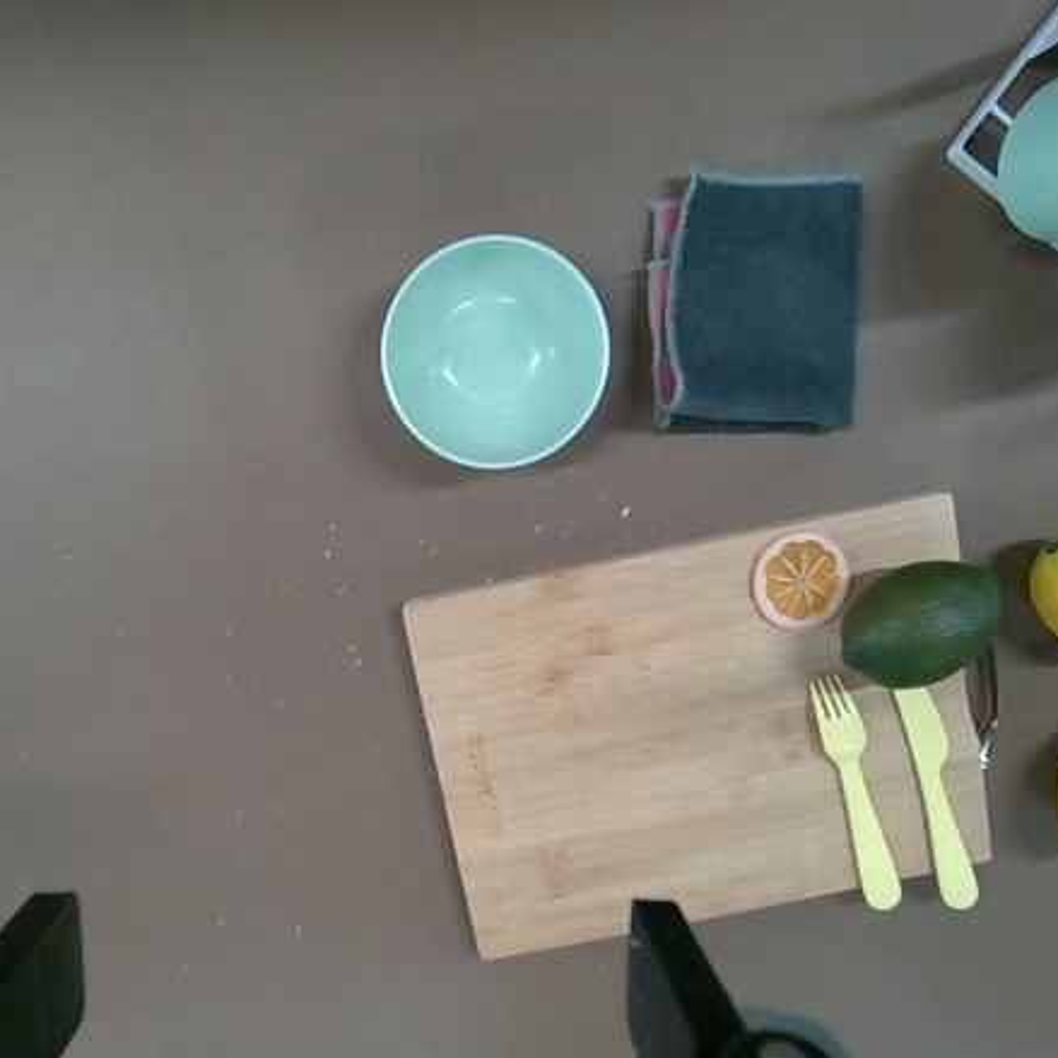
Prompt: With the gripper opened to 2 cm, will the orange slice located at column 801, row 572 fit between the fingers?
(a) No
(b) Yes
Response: a

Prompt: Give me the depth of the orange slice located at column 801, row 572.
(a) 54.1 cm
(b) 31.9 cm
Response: a

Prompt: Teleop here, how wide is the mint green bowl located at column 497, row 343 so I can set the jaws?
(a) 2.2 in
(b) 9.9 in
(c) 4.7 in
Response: c

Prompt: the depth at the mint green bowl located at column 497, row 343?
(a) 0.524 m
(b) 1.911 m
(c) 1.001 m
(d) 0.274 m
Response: a

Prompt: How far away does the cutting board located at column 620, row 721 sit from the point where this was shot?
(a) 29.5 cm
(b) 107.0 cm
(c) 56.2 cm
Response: c

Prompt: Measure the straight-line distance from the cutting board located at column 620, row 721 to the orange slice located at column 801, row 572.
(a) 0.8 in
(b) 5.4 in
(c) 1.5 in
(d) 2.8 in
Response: b

